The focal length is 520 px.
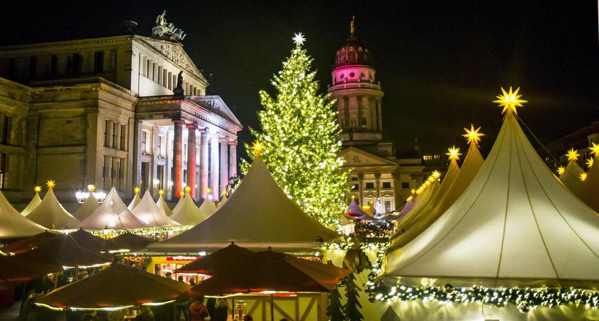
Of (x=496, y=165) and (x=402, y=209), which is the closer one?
(x=496, y=165)

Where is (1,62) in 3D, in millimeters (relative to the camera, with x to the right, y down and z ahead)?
(-29098, -9558, 50469)

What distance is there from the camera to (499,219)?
26.5ft

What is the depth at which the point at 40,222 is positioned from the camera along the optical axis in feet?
78.3

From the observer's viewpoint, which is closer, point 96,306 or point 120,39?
point 96,306

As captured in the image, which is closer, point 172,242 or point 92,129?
point 172,242

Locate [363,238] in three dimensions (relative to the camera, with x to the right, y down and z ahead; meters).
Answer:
(2.23, 2.72, 17.91)

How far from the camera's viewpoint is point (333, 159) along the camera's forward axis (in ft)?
93.0

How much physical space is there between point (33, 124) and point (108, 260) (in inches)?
1377

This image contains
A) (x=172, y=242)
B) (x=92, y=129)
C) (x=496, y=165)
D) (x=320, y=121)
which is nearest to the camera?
(x=496, y=165)

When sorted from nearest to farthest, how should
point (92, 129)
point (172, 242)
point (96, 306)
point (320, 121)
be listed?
point (96, 306) → point (172, 242) → point (320, 121) → point (92, 129)

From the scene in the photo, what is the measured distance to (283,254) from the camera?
27.7ft

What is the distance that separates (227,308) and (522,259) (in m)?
5.97

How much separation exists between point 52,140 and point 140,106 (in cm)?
796

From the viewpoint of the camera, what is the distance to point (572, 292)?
735cm

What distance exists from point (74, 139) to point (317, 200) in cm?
2634

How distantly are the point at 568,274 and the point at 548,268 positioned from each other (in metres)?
0.25

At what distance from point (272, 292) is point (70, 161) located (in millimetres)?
39558

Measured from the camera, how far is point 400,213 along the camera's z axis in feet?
138

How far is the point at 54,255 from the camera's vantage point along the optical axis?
12.8 m

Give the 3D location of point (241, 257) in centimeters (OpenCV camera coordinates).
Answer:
(-92, 153, 812)

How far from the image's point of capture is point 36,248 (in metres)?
13.0

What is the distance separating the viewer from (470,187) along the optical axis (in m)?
8.94
